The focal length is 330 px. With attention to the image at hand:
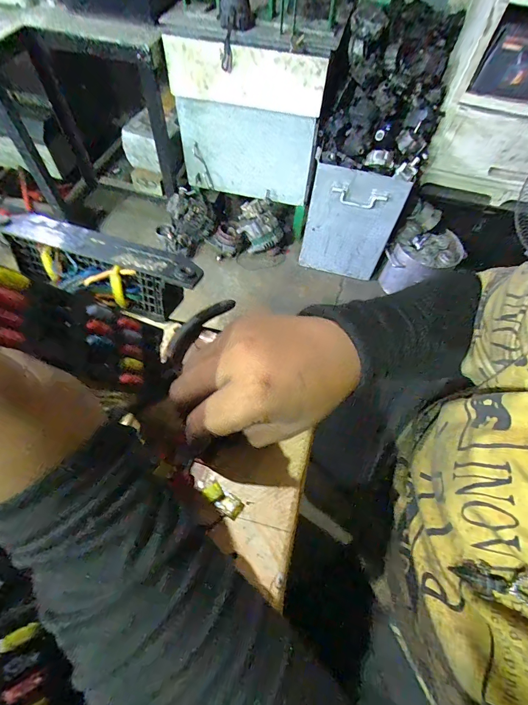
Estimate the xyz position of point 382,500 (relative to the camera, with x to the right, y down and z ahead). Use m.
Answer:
(0.147, 0.182, 0.413)

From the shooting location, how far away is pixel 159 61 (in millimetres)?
1038

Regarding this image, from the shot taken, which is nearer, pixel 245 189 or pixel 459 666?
pixel 459 666

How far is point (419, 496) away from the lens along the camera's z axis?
28.2cm

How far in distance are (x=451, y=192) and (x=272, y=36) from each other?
2.491 feet

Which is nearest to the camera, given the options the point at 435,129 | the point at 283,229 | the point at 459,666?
the point at 459,666

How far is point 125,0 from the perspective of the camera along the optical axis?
39.58 inches

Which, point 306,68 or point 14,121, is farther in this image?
point 14,121

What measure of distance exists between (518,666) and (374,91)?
1297mm

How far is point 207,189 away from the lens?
142.1cm

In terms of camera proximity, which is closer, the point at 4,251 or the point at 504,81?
the point at 504,81

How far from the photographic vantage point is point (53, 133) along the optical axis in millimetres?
1287

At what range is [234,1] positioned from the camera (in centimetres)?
92.6

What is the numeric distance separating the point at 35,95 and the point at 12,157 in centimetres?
32.9

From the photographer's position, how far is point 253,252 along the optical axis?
144.8 cm

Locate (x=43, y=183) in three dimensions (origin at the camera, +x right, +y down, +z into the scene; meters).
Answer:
(-0.827, -0.630, 1.252)

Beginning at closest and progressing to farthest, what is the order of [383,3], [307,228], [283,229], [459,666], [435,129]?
1. [459,666]
2. [383,3]
3. [435,129]
4. [307,228]
5. [283,229]

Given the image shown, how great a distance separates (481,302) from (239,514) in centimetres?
25.5

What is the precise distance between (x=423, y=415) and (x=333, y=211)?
999 millimetres

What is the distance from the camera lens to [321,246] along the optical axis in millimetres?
1354

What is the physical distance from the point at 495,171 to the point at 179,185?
1.153m

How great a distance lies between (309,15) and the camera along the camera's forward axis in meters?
0.949

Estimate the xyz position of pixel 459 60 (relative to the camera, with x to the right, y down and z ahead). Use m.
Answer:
(0.560, -0.834, 0.957)
